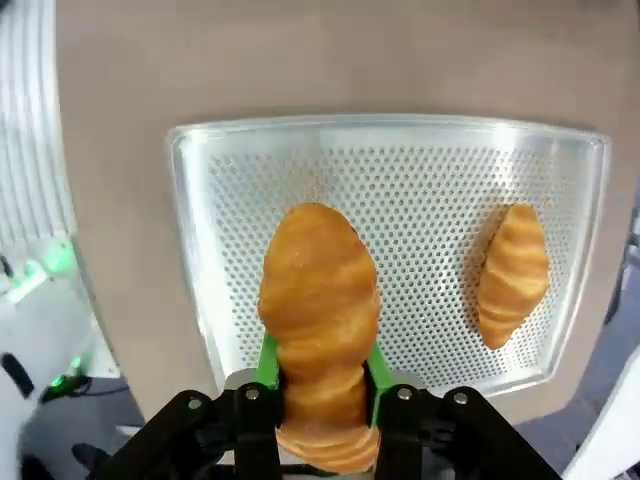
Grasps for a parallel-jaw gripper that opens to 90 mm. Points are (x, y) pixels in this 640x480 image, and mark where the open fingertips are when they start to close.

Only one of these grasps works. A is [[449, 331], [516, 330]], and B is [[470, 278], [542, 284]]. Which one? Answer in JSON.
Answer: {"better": "B", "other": "off_balance"}

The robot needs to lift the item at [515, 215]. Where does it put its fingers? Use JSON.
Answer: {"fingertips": [[483, 238], [547, 241]]}

